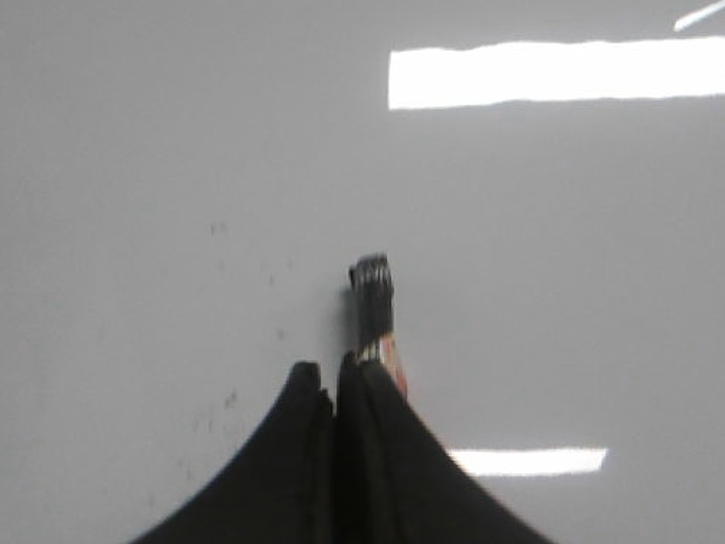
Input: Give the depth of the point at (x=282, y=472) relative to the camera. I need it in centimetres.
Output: roughly 8.4 cm
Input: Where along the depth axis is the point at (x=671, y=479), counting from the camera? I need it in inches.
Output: roughly 14.6 in
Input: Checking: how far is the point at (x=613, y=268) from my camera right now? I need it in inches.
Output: roughly 15.9 in
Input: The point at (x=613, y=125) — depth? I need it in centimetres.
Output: roughly 42.5 cm
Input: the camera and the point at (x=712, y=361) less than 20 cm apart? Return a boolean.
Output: false
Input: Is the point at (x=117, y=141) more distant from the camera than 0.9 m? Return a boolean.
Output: false
